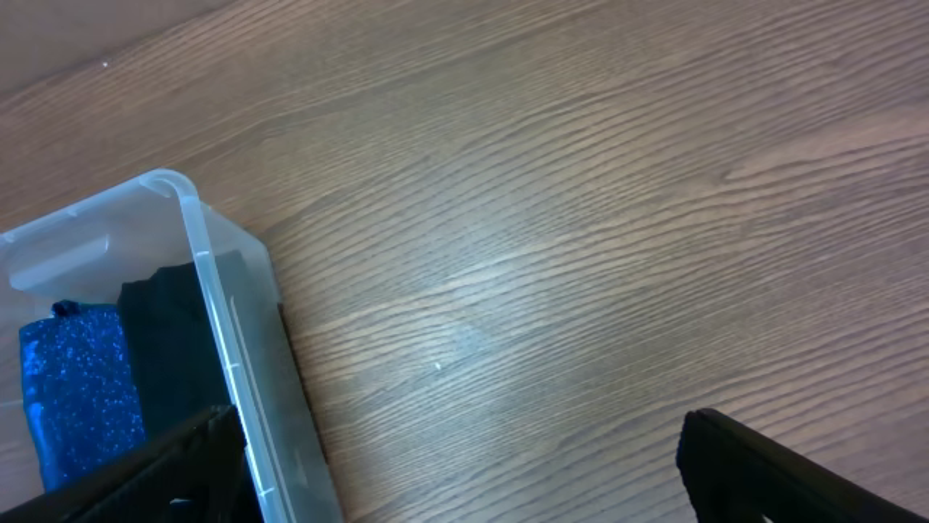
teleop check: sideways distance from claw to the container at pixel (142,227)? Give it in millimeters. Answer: That's 250 mm to the left.
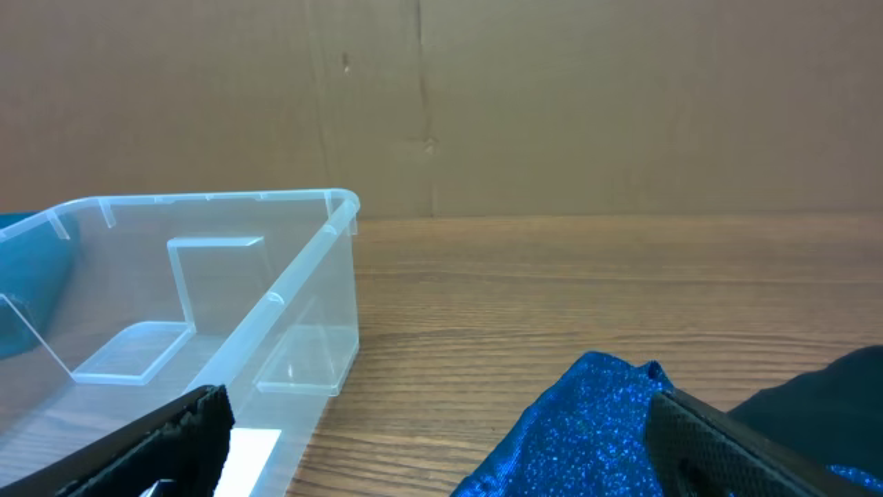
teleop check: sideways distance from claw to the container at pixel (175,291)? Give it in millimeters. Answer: That's 243 mm to the left.
